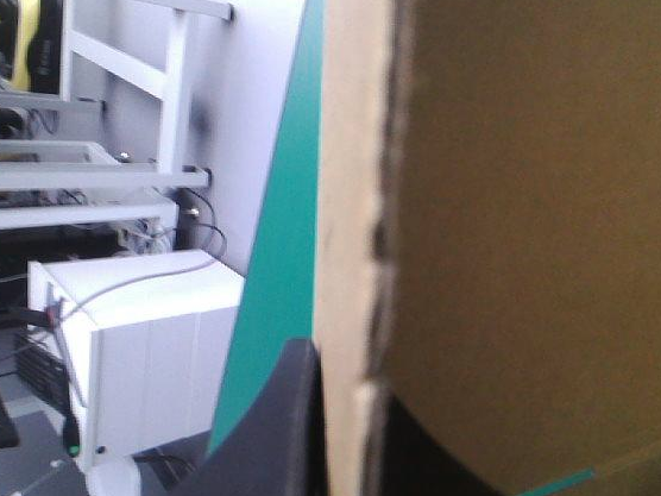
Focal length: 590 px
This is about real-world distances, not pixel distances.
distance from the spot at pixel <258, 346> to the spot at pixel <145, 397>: 4 ft
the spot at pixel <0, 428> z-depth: 5 ft
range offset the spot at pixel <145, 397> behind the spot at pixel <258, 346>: 4 ft
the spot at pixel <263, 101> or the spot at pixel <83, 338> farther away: the spot at pixel <263, 101>
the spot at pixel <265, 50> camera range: 7 ft
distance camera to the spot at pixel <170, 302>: 6 ft
